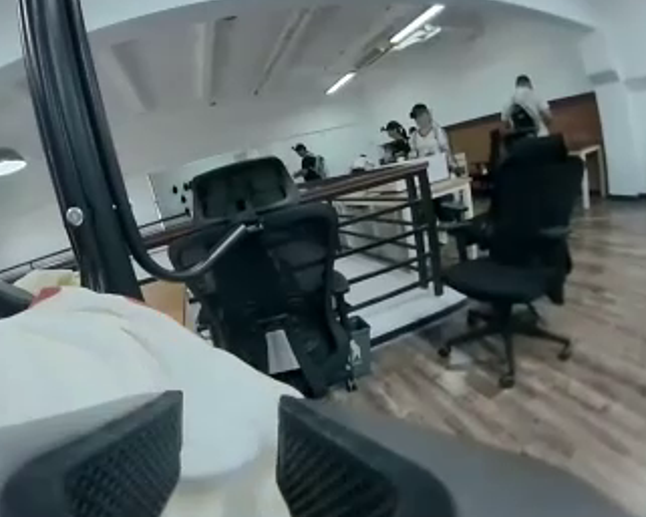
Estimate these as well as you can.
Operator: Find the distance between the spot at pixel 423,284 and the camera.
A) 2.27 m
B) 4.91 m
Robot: A
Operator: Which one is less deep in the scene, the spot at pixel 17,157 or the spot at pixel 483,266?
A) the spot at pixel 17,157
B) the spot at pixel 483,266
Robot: B
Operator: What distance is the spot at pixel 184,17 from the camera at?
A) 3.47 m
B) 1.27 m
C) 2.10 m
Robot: B
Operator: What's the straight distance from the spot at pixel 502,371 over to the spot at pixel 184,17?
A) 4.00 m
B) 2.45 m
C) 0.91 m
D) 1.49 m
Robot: B
